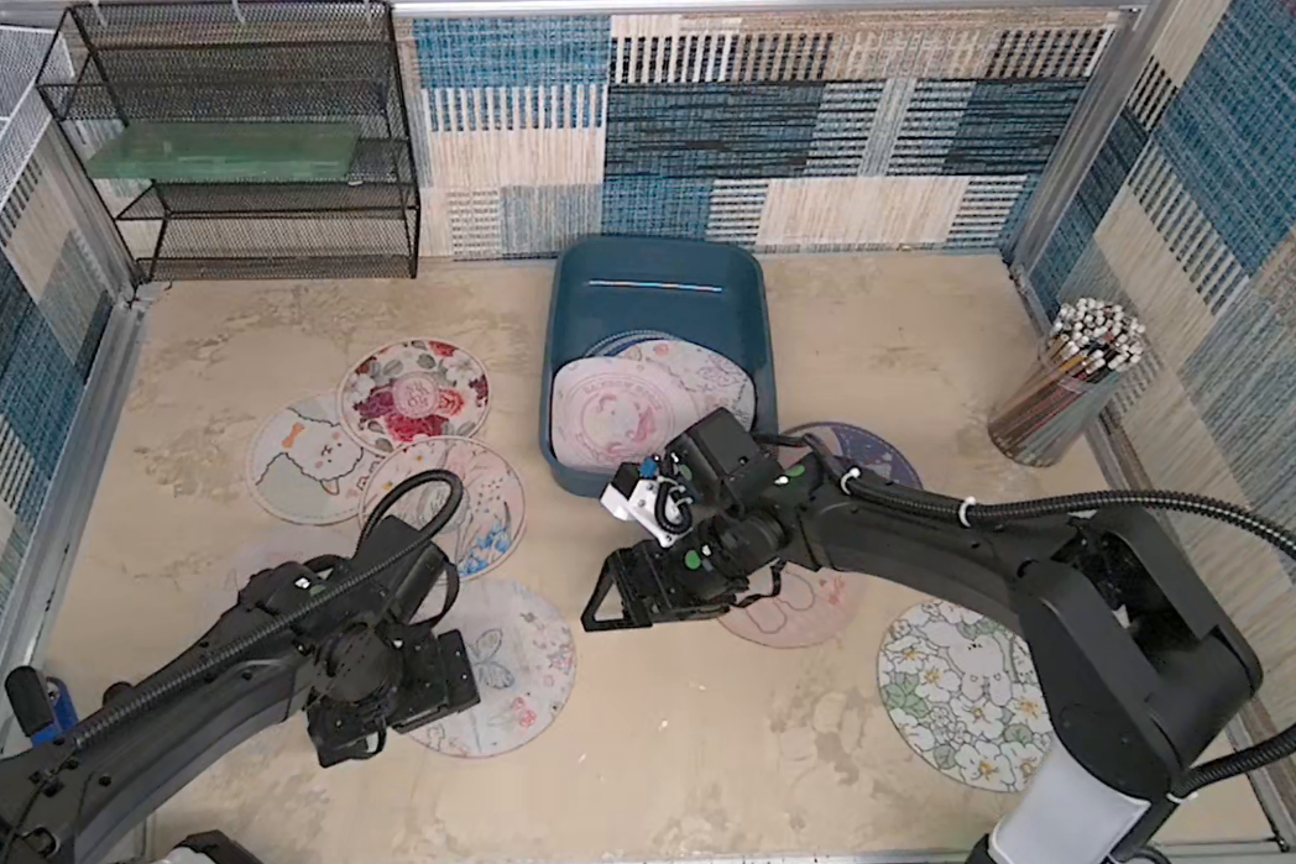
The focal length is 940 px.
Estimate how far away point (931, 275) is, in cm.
123.9
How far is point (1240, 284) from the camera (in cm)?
89.1
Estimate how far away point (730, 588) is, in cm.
78.1
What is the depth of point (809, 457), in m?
0.709
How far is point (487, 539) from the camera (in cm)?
97.7
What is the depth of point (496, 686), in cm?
88.3
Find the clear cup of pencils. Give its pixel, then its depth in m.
(1090, 338), 0.903 m
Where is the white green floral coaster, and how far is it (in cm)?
(924, 669), 89.1 cm
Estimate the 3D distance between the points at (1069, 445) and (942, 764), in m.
0.384
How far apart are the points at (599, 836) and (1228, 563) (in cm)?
66.5
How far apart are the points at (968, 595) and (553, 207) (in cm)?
76.6
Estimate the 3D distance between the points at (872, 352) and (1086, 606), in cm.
68.5
